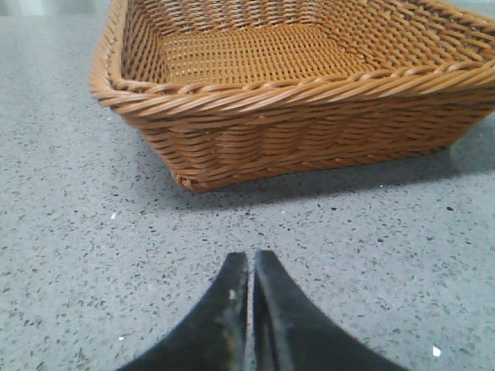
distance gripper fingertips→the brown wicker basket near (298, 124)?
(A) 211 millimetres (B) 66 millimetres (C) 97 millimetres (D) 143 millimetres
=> (C) 97 millimetres
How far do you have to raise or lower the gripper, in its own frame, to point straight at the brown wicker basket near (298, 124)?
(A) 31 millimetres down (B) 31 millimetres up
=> (B) 31 millimetres up
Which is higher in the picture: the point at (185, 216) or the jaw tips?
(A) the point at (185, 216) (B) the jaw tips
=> (A) the point at (185, 216)
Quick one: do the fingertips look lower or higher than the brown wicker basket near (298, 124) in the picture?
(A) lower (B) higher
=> (A) lower
